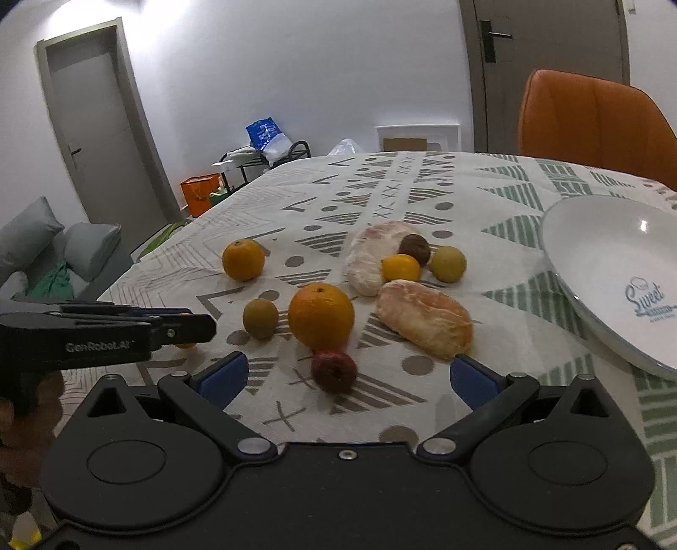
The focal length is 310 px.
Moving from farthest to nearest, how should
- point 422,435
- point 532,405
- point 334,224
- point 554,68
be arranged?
point 554,68
point 334,224
point 422,435
point 532,405

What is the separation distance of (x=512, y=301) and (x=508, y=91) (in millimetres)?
1565

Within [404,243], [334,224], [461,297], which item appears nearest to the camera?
[461,297]

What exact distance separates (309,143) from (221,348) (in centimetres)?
189.3

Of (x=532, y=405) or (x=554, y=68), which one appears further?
(x=554, y=68)

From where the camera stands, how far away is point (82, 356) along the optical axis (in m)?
0.100

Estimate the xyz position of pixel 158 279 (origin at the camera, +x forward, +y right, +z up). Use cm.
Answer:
(30.7, -21.1, 0.1)

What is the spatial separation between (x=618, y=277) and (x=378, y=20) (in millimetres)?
1710

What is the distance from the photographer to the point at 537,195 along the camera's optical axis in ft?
0.989

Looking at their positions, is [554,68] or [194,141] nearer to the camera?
[554,68]

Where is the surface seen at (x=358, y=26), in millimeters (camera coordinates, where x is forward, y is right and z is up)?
(1284, 58, 1351)

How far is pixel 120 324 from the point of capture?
4.68 inches

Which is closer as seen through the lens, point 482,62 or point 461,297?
point 461,297

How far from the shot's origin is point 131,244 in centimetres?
224.5

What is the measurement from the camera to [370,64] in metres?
1.417

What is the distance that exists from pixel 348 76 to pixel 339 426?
181.4 centimetres

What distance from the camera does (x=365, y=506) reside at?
0.137 ft

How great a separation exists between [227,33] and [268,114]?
2.280 feet

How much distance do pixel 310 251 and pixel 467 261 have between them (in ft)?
0.456

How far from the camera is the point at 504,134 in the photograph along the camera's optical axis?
1.371 meters

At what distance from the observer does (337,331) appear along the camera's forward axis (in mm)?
182

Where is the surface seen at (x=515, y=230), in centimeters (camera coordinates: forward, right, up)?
(25.4, 15.1, 4.4)

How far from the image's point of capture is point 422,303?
18.9cm
